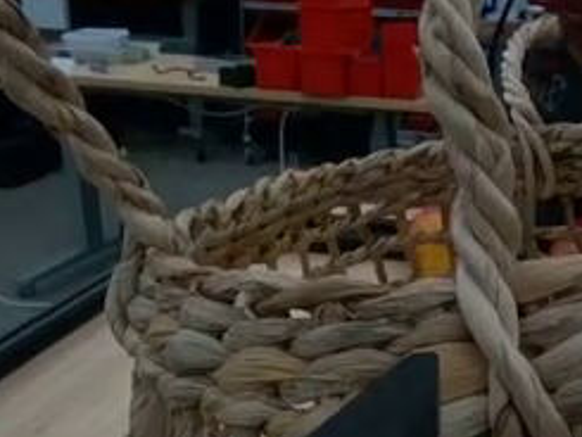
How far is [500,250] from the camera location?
0.133 metres

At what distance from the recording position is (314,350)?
0.148 m

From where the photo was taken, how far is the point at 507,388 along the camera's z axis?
0.122 m

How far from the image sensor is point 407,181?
33.9cm

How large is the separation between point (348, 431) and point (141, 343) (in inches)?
3.94

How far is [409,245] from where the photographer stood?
1.089ft

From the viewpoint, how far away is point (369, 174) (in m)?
0.342

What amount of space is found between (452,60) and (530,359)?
0.054 metres

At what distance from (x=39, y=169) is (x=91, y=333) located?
3712mm

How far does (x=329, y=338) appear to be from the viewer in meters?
0.147

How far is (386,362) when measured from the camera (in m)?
0.140

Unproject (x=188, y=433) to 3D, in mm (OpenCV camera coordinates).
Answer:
(-20, 44, 164)

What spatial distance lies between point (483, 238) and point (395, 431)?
0.064m

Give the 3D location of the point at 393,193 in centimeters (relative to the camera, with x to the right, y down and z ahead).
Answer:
(4.6, -1.1, 34.1)

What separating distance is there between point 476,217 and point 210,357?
0.060 metres

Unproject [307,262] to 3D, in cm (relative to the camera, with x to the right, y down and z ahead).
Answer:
(0.8, 1.8, 32.4)

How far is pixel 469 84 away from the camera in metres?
0.131
